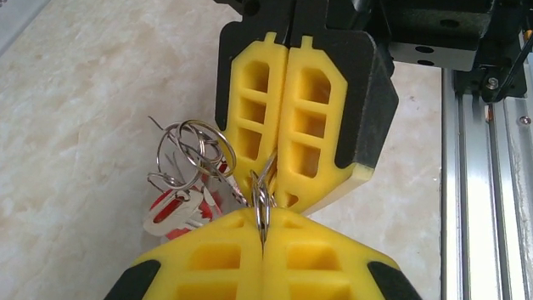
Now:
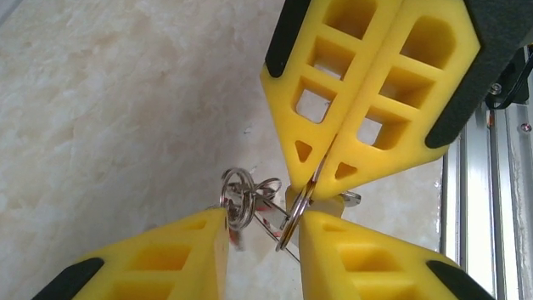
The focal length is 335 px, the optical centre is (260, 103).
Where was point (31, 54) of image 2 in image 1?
[41, 66]
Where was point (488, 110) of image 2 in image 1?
[486, 105]
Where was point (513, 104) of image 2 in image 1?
[509, 97]
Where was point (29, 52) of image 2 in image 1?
[39, 64]
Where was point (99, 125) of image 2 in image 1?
[103, 130]
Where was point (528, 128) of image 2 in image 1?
[527, 121]
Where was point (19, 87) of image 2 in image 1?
[28, 97]
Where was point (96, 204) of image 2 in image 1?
[98, 205]
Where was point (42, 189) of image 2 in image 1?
[46, 193]
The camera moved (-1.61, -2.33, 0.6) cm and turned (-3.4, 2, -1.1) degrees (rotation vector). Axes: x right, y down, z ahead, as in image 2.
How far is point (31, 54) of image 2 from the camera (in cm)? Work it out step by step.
Same point in image 1: (41, 66)
Lens distortion: small
Without the rotation = (41, 66) rotated by (3.4, -2, 1.1) degrees = (23, 40)
Parallax in y = 40 - 54 = -14 px
Pixels from centre = 40 - 103 = -63 px
Depth = (focal length · move down - pixels from centre · move ahead) / parallax = (335 · (-2.33) - (-63) · 0.6) / (-14) = (-780.55 - (-37.8)) / (-14) = -742.75 / (-14) = 53.1 cm
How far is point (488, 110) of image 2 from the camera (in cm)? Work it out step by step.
Same point in image 1: (486, 105)
Lens distortion: small
Without the rotation = (486, 105) rotated by (3.4, -2, 1.1) degrees = (470, 89)
Parallax in y = 89 - 110 = -21 px
Pixels from centre = 89 - 103 = -14 px
Depth = (focal length · move down - pixels from centre · move ahead) / parallax = (335 · (-2.33) - (-14) · 0.6) / (-21) = (-780.55 - (-8.4)) / (-21) = -772.15 / (-21) = 36.8 cm
